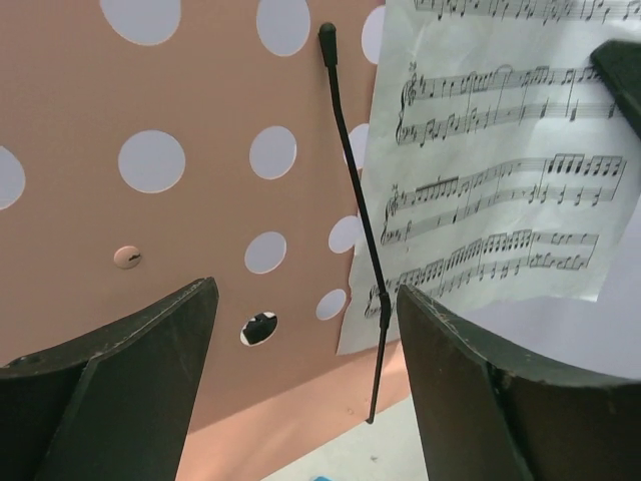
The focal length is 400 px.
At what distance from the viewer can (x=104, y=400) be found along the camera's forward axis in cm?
7.6

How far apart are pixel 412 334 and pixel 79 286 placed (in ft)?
0.358

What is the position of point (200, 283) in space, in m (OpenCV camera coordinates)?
(-0.042, 0.013, 0.139)

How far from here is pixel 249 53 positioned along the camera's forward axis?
0.399 feet

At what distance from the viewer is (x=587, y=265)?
0.267 meters

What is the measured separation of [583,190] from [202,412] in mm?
256

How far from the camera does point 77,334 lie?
0.444ft

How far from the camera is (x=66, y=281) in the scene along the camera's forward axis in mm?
124

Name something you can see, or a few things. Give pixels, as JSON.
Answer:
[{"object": "thin black retainer wire", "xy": [361, 200]}]

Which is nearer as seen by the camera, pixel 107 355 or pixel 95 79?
pixel 107 355

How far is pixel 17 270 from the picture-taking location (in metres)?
0.114

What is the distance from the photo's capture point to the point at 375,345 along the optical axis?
0.819 feet

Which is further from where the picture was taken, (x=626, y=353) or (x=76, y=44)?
(x=626, y=353)

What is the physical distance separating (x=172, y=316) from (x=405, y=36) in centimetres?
13.1

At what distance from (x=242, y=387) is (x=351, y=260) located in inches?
3.36

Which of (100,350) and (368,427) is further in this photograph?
(368,427)

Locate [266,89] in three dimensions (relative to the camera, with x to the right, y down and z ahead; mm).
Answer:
(-17, -52, 131)

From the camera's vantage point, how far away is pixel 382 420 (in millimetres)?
713
